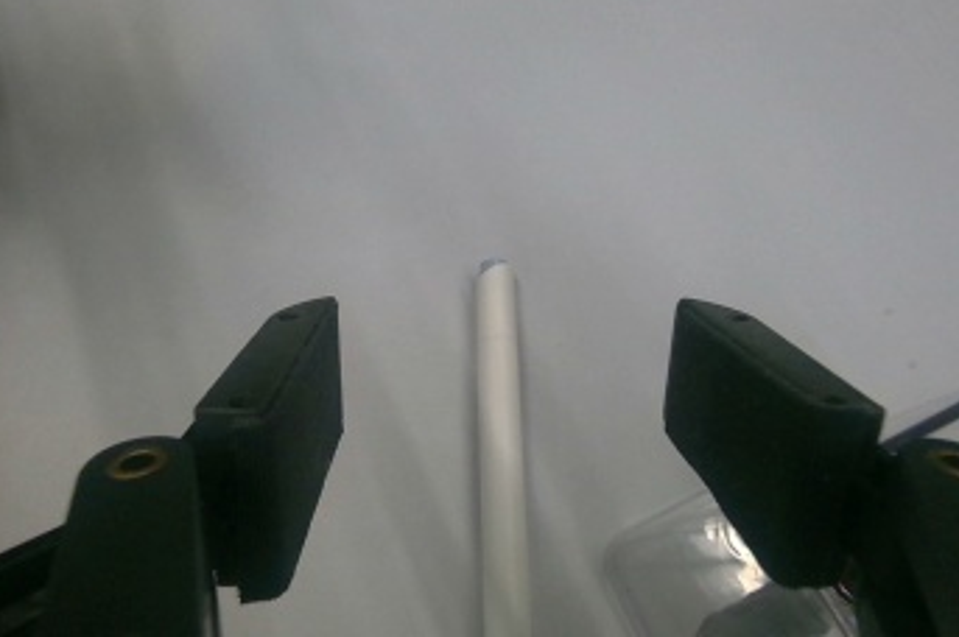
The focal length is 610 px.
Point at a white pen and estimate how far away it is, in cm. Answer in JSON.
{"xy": [496, 442], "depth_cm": 17.7}
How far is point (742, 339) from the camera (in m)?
0.085
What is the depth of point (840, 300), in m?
0.212
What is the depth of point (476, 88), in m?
0.249
